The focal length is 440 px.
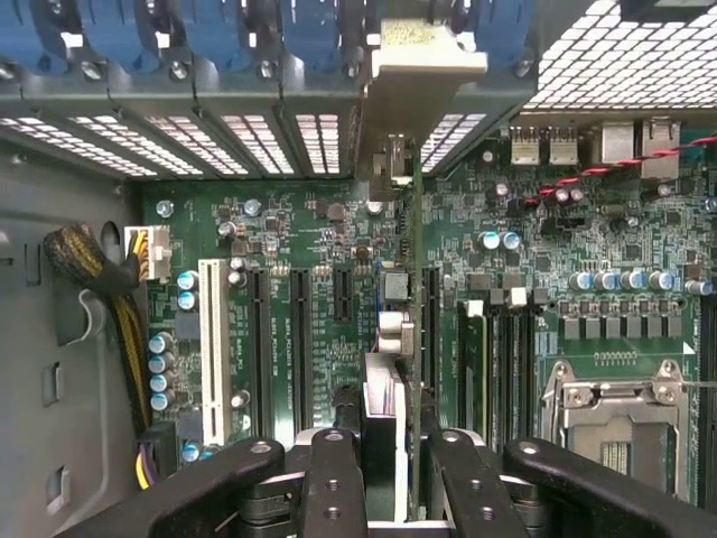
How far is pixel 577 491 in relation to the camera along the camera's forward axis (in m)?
0.09

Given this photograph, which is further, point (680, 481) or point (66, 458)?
point (680, 481)

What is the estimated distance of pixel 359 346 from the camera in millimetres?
215

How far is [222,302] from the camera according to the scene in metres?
0.20

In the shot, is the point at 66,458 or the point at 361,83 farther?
the point at 66,458

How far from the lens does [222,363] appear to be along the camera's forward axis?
0.20 m

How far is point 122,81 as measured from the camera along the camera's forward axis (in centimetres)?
10.3

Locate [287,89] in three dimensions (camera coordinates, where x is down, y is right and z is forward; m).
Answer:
(-0.044, -0.017, 0.105)

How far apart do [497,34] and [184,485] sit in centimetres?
11.3

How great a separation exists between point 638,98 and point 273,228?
0.16 meters

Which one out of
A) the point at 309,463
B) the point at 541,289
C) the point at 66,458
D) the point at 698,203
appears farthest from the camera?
the point at 698,203

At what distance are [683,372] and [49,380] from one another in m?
0.28

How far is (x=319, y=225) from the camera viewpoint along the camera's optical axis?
0.21m

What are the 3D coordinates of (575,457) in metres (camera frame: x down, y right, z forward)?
(0.041, 0.049, 0.098)

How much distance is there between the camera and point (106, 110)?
0.11 meters

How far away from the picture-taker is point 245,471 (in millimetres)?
93

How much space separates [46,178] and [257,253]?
8.8 cm

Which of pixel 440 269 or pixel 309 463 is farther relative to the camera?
pixel 440 269

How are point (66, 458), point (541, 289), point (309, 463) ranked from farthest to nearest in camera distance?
point (541, 289)
point (66, 458)
point (309, 463)

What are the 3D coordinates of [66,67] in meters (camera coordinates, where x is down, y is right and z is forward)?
(-0.047, -0.066, 0.100)

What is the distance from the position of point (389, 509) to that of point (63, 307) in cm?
13.4

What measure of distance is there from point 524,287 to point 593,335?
40 millimetres

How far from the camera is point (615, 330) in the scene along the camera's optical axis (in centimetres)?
21.2
